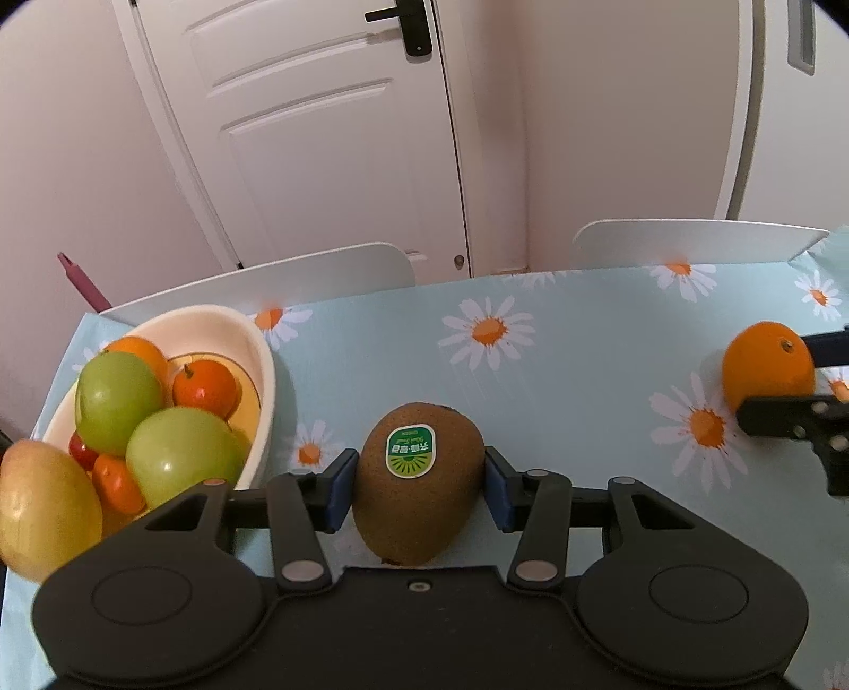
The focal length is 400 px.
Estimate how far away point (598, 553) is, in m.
0.13
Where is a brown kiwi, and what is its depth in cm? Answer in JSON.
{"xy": [418, 481], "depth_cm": 12.6}
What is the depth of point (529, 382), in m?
0.19
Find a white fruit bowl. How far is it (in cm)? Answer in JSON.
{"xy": [260, 351], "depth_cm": 18.9}
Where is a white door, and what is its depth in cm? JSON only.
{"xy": [319, 133], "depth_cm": 91.1}
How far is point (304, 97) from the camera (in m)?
0.83
